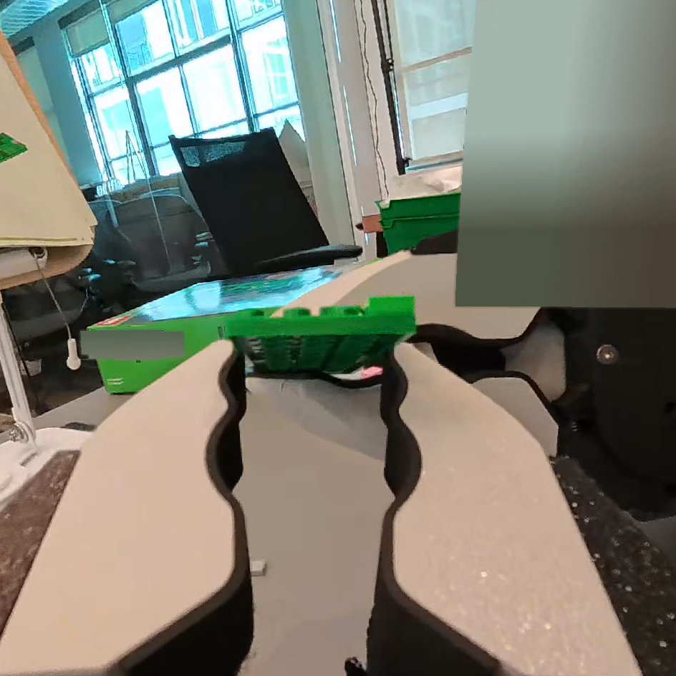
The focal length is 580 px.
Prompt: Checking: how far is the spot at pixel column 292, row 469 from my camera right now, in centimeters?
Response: 38.1 centimeters.

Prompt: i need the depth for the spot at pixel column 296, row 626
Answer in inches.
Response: 9.4 inches.

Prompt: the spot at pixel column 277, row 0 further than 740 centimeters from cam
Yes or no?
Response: No.

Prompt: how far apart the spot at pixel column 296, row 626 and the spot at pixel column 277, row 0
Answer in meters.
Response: 5.476 meters.

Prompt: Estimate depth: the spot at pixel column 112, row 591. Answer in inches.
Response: 2.6 inches.

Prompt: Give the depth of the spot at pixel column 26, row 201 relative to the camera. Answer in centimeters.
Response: 43.1 centimeters.

